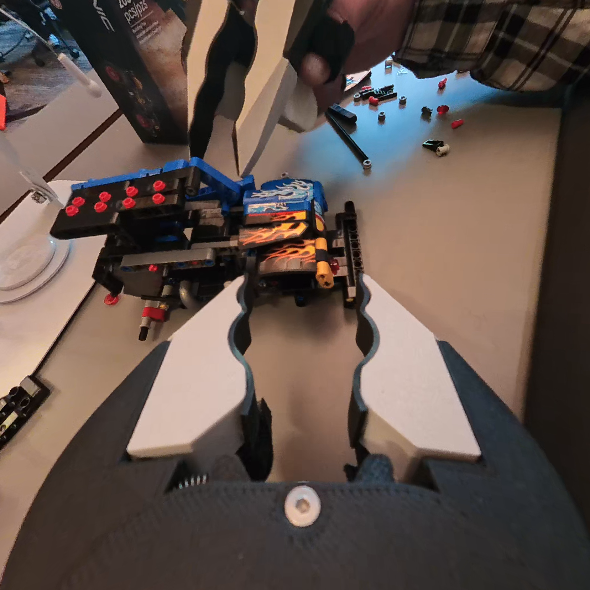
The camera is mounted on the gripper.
**Question:** Quick one: the point at [527, 587] nearer the lens than the point at [48, 393]?
Options: No | Yes
**Answer:** Yes

**Question:** Can you tell how far the point at [361, 535] is from the camera?
Options: 0.044 m | 0.024 m
**Answer:** 0.044 m

**Question:** Which has the larger depth value, the point at [363, 101] or the point at [210, 421]?
Options: the point at [363, 101] | the point at [210, 421]
**Answer:** the point at [363, 101]

**Question:** Distance of the point at [517, 19] from the lens?
Options: 0.108 m | 0.211 m | 0.413 m | 0.810 m
**Answer:** 0.211 m

**Question:** What's the as-the-crow-flies distance from the point at [517, 19] to the point at [210, 421]?
Options: 0.526 m | 0.325 m | 0.125 m | 0.201 m
**Answer:** 0.325 m

**Question:** Measure the straight-line distance from the point at [363, 101] to the point at [361, 535].
Options: 0.204 m | 1.253 m | 0.374 m | 0.684 m
**Answer:** 0.374 m

**Question:** Tell me the distance from the viewpoint to the point at [540, 537].
Options: 0.021 m | 0.046 m | 0.207 m | 0.097 m
**Answer:** 0.046 m

